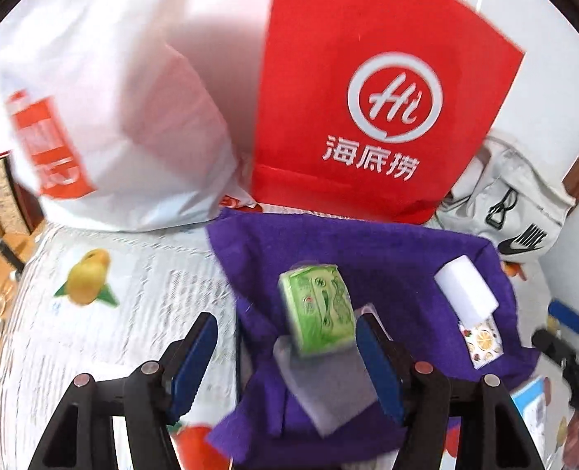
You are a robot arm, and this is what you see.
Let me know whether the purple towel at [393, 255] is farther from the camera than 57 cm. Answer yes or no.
No.

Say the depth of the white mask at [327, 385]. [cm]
16.7 cm.

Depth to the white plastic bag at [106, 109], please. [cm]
10.4 cm.

